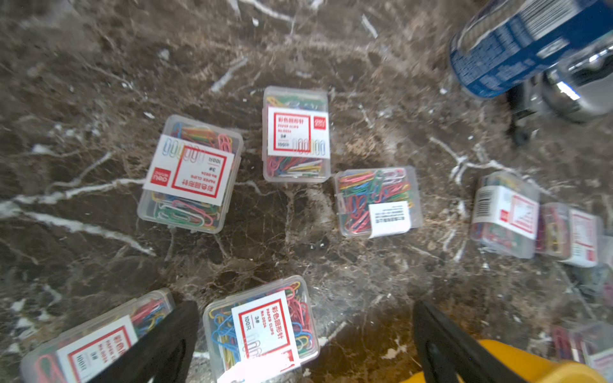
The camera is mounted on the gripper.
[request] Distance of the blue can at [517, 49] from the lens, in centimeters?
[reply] Roughly 19.1 centimeters
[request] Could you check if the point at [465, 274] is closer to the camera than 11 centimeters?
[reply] No
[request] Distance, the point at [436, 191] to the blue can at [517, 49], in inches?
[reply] Roughly 5.3 inches
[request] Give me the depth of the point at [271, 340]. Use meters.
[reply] Roughly 0.143 meters
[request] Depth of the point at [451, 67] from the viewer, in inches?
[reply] Roughly 9.5 inches
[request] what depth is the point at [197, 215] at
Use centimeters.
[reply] Roughly 14.4 centimeters
